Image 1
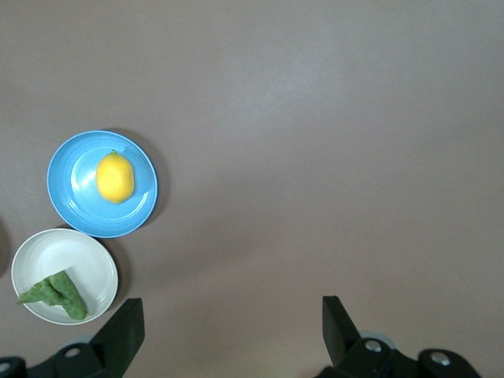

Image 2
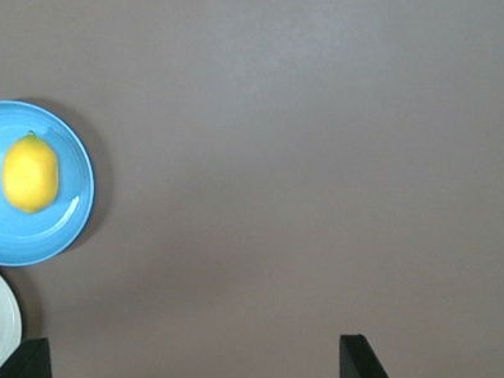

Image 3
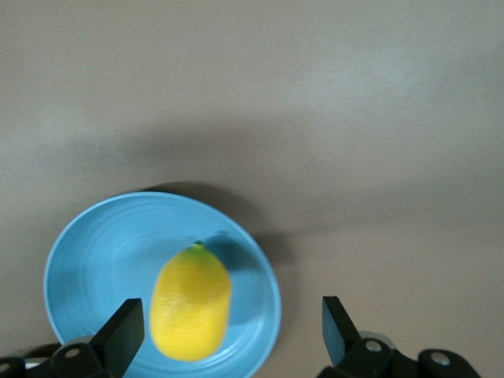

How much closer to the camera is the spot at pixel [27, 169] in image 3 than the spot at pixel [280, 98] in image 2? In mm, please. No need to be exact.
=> 330
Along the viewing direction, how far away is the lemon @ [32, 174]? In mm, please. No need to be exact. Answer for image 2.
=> 529
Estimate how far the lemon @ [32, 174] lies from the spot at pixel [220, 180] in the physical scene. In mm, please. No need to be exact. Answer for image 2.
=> 216
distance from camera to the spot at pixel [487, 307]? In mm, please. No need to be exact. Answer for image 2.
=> 644
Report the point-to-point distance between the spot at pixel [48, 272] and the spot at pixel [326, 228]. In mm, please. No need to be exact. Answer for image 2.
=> 352
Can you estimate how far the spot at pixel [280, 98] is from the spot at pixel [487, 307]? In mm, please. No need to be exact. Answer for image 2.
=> 375
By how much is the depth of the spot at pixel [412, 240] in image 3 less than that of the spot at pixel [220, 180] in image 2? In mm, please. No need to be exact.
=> 350
